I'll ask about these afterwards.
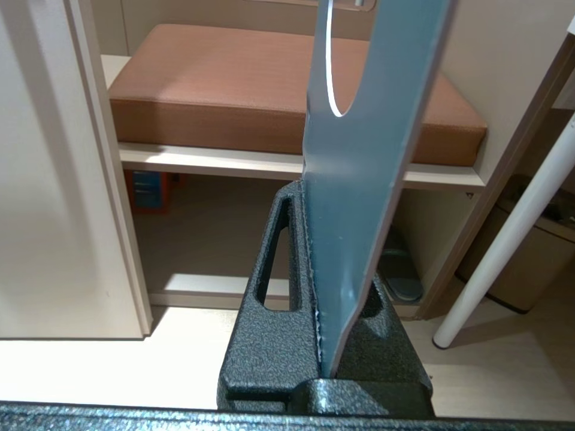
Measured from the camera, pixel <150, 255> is 98 centimeters away.
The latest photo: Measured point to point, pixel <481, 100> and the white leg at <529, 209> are 23 centimeters apart.
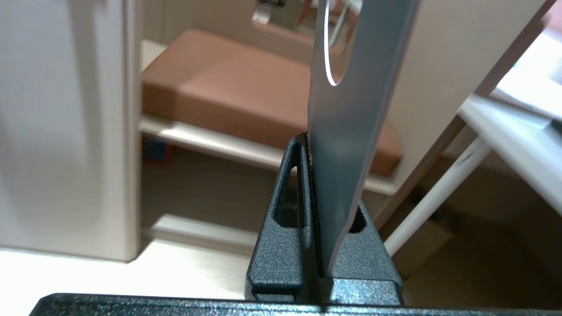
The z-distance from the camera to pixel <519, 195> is 154 centimeters.
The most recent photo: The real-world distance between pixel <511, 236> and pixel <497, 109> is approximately 146 centimeters.
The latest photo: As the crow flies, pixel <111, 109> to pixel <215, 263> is 60 centimeters.
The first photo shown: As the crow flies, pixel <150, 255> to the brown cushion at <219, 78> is 50 centimeters.
